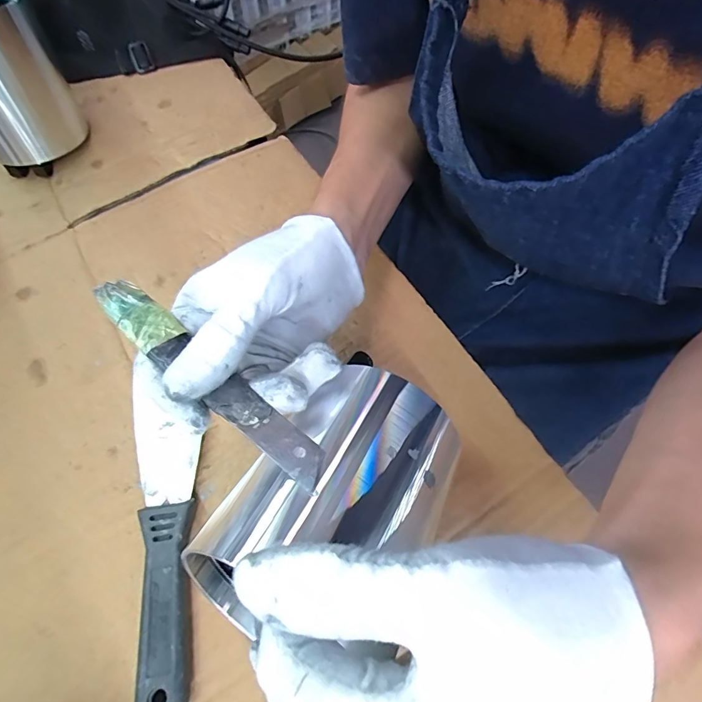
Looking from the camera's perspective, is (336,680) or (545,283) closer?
(336,680)

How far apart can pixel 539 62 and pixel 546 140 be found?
51 millimetres

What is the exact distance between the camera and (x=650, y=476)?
0.204 meters

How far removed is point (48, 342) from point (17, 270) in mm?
78

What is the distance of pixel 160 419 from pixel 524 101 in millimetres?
309

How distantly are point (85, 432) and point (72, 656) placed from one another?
0.397 ft

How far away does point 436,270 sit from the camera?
413 mm

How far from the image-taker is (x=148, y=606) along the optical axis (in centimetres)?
23.5

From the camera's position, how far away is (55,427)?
0.282 metres

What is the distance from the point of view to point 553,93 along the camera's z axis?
252 millimetres

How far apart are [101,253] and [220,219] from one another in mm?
101

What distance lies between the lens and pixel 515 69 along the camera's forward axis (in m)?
0.255

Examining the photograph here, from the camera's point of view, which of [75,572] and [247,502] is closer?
[247,502]

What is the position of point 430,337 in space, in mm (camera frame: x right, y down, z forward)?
(56, -11, 311)

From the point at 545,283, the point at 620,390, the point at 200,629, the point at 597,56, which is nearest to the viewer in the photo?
the point at 597,56

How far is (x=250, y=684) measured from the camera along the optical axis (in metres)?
0.236

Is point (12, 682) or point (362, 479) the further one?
point (12, 682)

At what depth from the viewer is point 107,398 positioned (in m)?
0.289

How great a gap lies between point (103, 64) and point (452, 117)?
39.9cm

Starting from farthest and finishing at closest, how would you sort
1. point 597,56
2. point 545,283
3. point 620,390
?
1. point 620,390
2. point 545,283
3. point 597,56

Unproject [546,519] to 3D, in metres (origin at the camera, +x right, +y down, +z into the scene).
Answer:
(0.114, 0.097, 0.271)

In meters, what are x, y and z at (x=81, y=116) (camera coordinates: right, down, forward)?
(-0.255, -0.222, 0.373)

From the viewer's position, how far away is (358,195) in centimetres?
26.7
